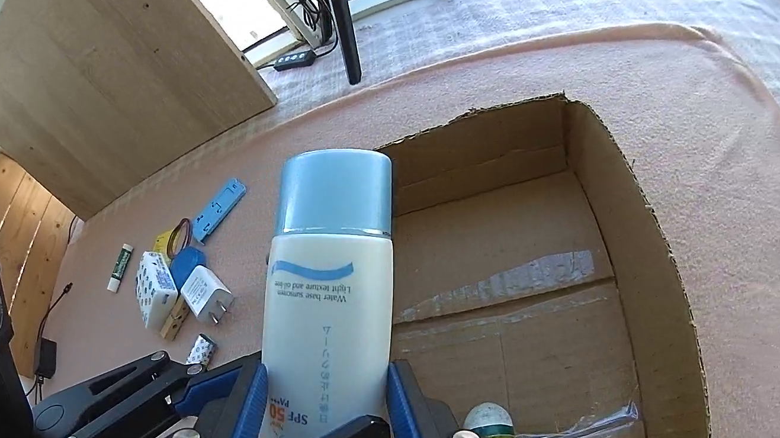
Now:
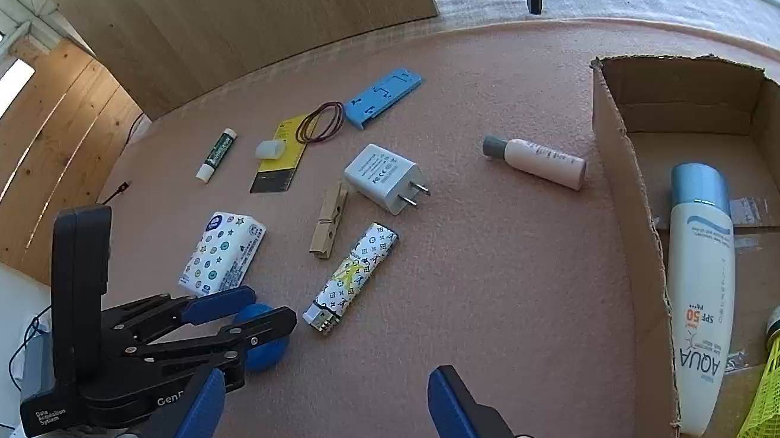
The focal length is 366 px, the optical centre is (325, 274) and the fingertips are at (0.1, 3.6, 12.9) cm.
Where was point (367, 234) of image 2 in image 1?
[195, 344]
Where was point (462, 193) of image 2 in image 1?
[257, 304]
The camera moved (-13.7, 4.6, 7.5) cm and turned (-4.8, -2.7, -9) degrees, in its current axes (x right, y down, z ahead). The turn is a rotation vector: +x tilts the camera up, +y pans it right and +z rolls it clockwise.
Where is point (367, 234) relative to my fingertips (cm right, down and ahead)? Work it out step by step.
In image 1: (195, 344)
Lens distortion: too large to triangulate
Depth by eye ≈ 24.2 cm
Right of the camera = (x - centre x) * depth / focal length = (367 - 325) * 24.2 / 366 = 2.8 cm
Down from the camera = (y - centre y) * depth / focal length = (234 - 274) * 24.2 / 366 = -2.6 cm
Offset = (right, down, depth) - fingertips = (2.8, -2.6, 24.2) - (0.1, 3.6, 12.9) = (2.7, -6.2, 11.3) cm
Would closing now pinch that exact spot? no
